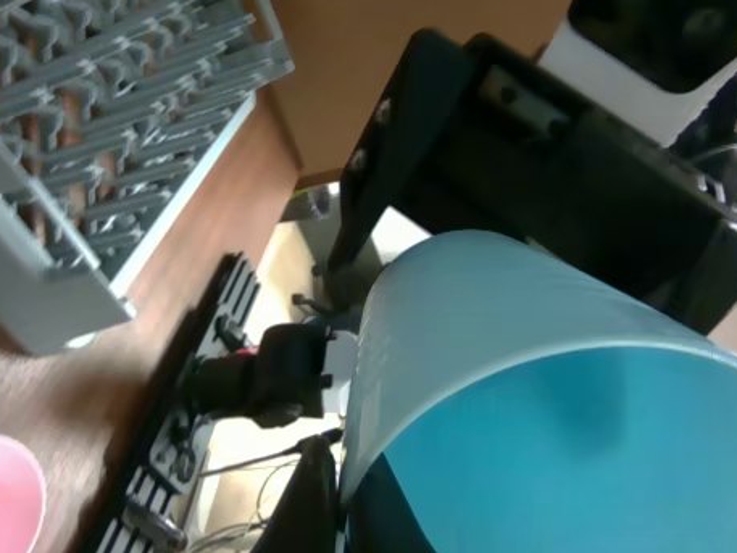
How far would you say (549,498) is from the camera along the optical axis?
130mm

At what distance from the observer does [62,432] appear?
0.40m

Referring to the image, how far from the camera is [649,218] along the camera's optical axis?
0.17 meters

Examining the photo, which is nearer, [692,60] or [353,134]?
[692,60]

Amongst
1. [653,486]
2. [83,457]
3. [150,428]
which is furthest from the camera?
[150,428]

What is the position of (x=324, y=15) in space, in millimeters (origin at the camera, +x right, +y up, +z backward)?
(-68, 403, -805)

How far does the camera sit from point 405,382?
0.273ft

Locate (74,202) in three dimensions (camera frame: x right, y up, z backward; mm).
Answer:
(-250, 63, -435)

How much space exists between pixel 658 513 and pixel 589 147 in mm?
105

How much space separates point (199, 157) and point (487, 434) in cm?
51.4

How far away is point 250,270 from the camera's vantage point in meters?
0.68

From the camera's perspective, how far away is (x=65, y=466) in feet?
1.29

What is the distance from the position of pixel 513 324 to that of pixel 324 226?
2685mm

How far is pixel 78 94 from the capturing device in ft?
1.47

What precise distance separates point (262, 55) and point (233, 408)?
17.42 inches

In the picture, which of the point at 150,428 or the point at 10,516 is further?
the point at 150,428

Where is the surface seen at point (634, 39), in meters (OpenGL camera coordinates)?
(0.078, 0.070, -0.156)

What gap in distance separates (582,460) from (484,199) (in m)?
0.10

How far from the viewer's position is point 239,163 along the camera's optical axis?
0.73m

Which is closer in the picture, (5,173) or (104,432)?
(5,173)

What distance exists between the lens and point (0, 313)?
34.9 cm

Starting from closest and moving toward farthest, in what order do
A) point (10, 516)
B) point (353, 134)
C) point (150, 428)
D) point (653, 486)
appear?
point (653, 486) → point (10, 516) → point (150, 428) → point (353, 134)

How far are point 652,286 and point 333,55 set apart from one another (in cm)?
77.2
